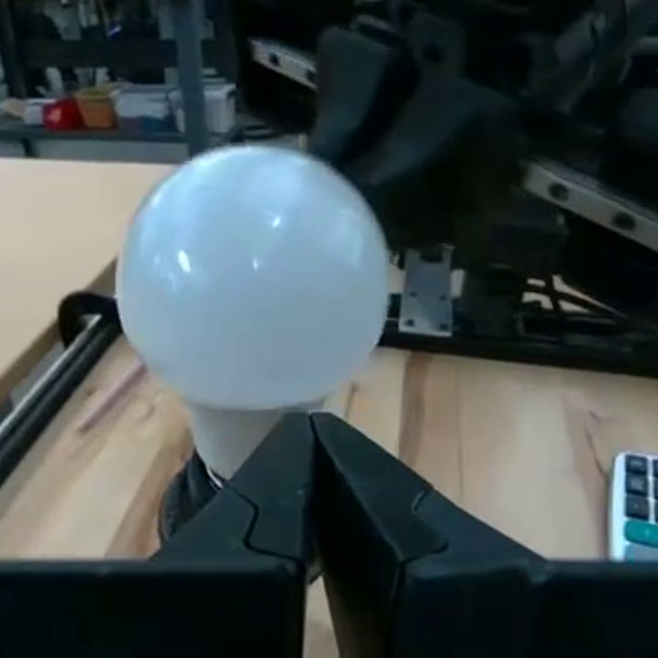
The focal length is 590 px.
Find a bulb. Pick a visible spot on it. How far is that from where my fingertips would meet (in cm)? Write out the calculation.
Where the fingertips would meet: at (310, 438), depth ≈ 11.0 cm
Bulb: at (251, 275), depth ≈ 11.7 cm
Ahead = object depth - fingertip depth = 11.7 - 11.0 = 0.7 cm
Right of the fingertips ≈ -1.1 cm
Down from the fingertips ≈ -3.1 cm
Total distance = sqrt(ahead^2 + right^2 + down^2) = sqrt(0.7^2 + (-1.1)^2 + (-3.1)^2) = 3.4 cm
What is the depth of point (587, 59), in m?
0.190
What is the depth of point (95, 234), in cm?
80.0
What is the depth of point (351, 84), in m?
0.188
